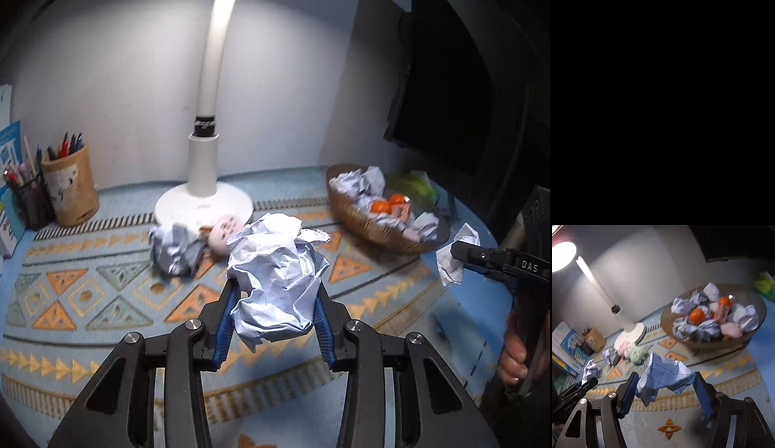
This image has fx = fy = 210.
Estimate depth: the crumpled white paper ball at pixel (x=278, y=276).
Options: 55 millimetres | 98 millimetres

98 millimetres

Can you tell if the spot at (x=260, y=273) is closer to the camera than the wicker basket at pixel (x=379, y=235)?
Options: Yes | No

Yes

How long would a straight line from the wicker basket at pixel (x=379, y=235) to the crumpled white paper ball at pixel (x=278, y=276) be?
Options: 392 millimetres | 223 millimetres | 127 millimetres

223 millimetres

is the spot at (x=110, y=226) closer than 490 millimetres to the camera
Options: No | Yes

Yes

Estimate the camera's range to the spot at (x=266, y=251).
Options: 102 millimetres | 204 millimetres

102 millimetres

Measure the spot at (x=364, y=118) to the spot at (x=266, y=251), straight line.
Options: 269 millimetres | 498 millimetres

498 millimetres

